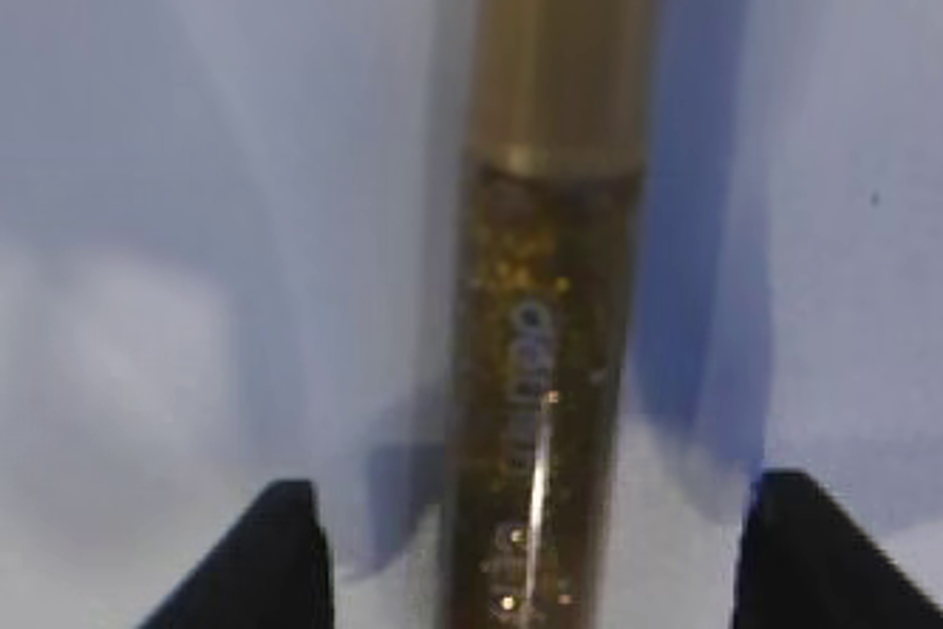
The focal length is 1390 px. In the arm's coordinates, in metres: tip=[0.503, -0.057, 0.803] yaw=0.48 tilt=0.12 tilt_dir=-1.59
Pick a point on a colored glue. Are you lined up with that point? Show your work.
Colored glue: pixel (550, 310)
Where the gripper would land: (527, 514)
Gap right in the picture ≈ 0.001 m
Gap up in the picture ≈ 0.024 m
Picture right, in the arm's axes = (cos(yaw), sin(yaw)) = (cos(0.48), sin(0.48)) = (0.887, 0.462)
Picture up, in the arm's axes = (-sin(yaw), cos(yaw)) = (-0.462, 0.887)
Move = gap right × picture right + gap up × picture up = 0.001 × (0.887, 0.462) + 0.024 × (-0.462, 0.887) = (-0.010, 0.022) m
New position = tip + move = (0.503, -0.057) + (-0.010, 0.022) = (0.493, -0.035) m
Length of the move = √((-0.010)² + 0.022²) = 0.024 m
Lined up (within 0.02 m)? 0.024 ≥ 0.02, so no
